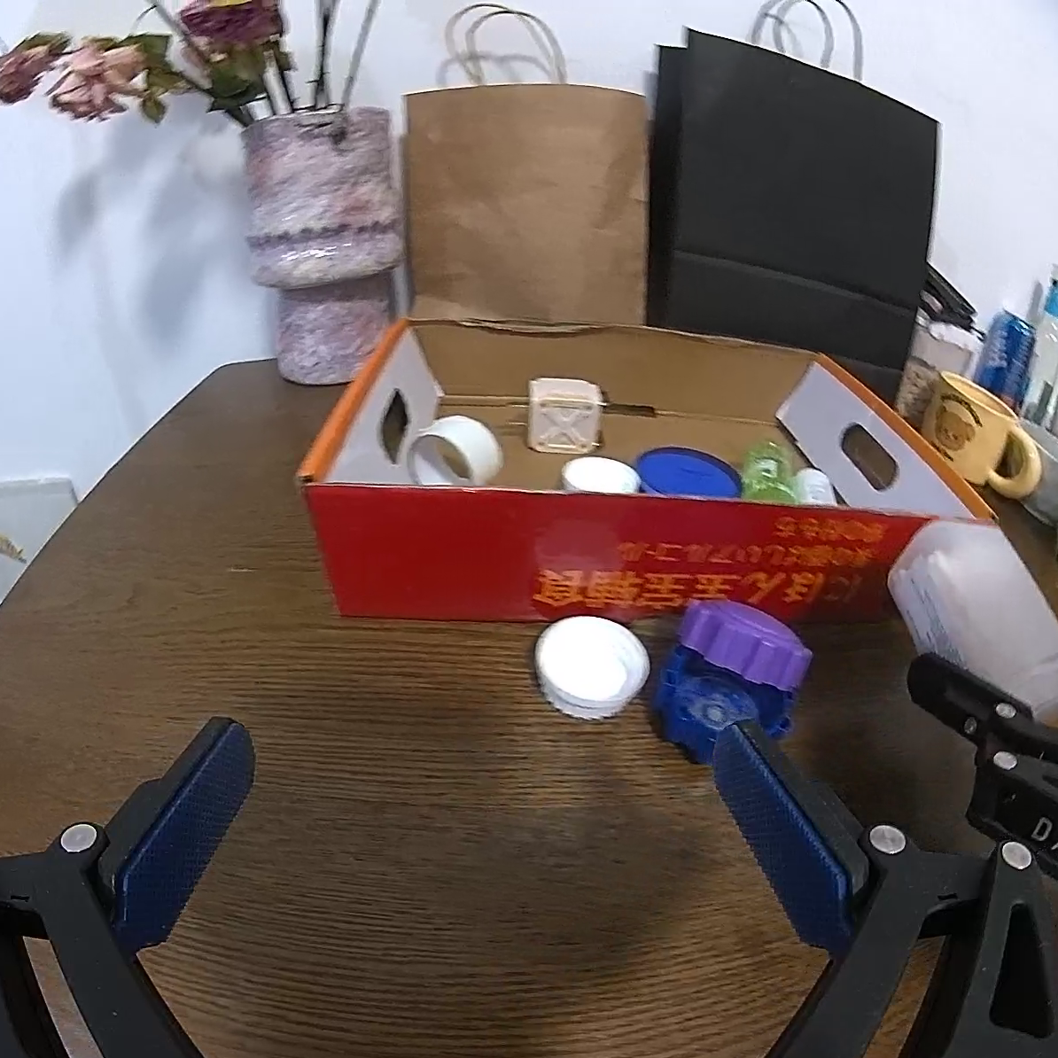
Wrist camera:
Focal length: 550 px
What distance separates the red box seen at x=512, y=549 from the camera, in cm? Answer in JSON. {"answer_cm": 20.1}
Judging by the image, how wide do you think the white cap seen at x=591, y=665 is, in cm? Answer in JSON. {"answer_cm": 4.3}
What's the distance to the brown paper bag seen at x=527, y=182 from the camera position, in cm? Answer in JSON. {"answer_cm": 36.1}
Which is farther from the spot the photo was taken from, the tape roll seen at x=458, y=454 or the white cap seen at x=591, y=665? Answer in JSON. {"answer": "tape roll"}
